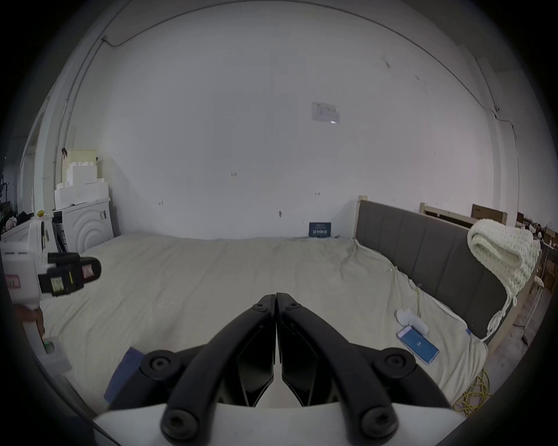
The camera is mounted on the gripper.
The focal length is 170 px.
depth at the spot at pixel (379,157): 45 inches.
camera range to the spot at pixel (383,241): 32 inches.
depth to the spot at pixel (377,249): 34 inches.
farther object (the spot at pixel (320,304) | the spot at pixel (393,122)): The spot at pixel (393,122).
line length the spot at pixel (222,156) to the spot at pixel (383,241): 47 inches.
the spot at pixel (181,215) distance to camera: 46 inches.
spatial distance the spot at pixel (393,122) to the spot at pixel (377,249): 46 inches.
